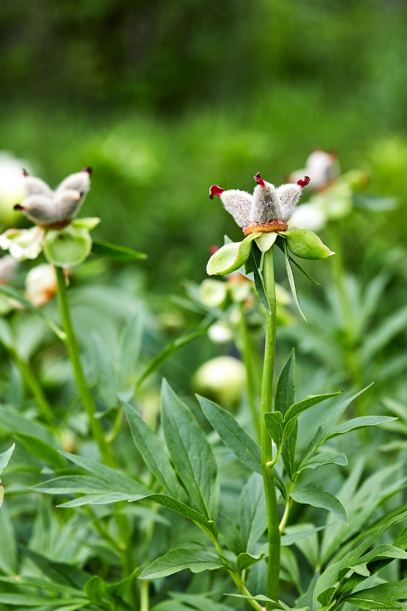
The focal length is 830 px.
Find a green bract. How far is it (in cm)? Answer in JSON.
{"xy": [67, 245], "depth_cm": 44.2}
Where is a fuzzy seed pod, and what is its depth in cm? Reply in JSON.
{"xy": [55, 200], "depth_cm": 43.4}
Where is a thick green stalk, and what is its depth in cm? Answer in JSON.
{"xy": [266, 437], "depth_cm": 36.1}
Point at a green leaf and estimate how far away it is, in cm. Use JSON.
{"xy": [190, 452], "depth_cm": 39.6}
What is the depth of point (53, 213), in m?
0.434
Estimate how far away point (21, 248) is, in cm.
44.3
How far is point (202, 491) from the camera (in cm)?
39.1
